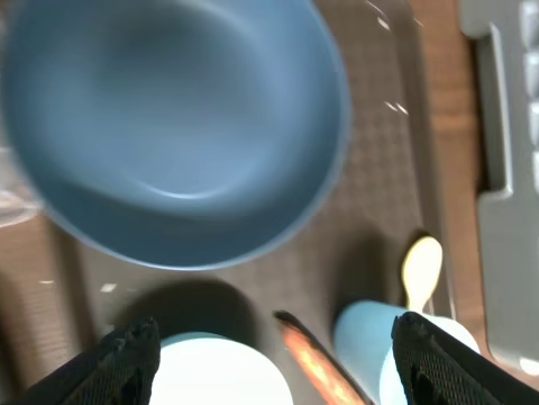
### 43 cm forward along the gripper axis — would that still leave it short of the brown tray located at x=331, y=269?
No.

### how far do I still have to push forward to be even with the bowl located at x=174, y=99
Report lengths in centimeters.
19.0 cm.

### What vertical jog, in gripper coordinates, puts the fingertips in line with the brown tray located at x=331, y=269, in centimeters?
Down: 10.9 cm.

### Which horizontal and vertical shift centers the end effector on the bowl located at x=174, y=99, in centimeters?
Left: 6.9 cm, up: 2.5 cm.

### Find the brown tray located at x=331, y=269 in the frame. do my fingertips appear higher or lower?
Lower.

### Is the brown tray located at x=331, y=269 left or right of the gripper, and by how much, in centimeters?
Right: 4.8 cm.

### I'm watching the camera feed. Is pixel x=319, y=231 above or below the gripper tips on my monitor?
Above.

